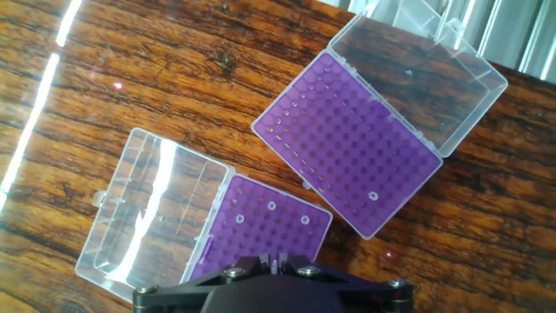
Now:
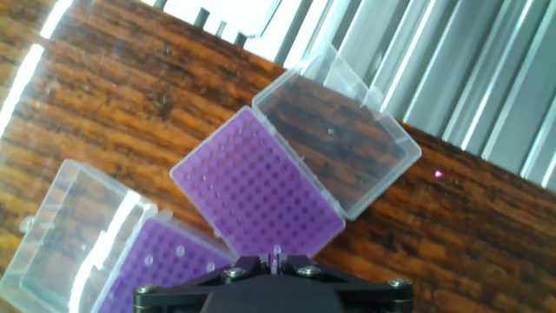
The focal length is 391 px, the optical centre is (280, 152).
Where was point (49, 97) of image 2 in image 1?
[104, 67]
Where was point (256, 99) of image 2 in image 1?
[330, 43]
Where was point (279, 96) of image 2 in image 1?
[347, 42]
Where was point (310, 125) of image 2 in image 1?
[382, 70]
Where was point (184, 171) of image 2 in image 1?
[265, 124]
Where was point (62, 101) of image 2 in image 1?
[119, 69]
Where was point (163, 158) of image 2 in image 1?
[232, 120]
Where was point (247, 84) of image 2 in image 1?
[311, 34]
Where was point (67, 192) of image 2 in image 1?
[134, 164]
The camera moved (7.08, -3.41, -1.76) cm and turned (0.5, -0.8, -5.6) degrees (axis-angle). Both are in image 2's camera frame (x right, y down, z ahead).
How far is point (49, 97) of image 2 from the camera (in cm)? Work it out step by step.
Same point in image 1: (104, 67)
Lens distortion: small
Without the rotation = (104, 67) rotated by (-0.5, 0.8, 5.6) degrees = (120, 55)
Disparity in x = 120 − 49 = 71 px
Pixels from centre = 120 − 280 = -160 px
Depth = (focal length × move right − pixels from centre × move ahead) ÷ disparity = (391 × 7.08 − (-160) × (-1.76)) ÷ 71 = (2768.28 − 281.6) ÷ 71 = 2486.68 ÷ 71 = 35.0 cm
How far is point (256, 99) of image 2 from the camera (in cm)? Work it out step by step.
Same point in image 1: (330, 43)
Lens distortion: small
Without the rotation = (330, 43) rotated by (-0.5, 0.8, 5.6) degrees = (346, 52)
Disparity in x = 346 − 256 = 90 px
Pixels from centre = 346 − 280 = 66 px
Depth = (focal length × move right − pixels from centre × move ahead) ÷ disparity = (391 × 7.08 − 66 × (-1.76)) ÷ 90 = (2768.28 − (-116.16)) ÷ 90 = 2884.44 ÷ 90 = 32.0 cm
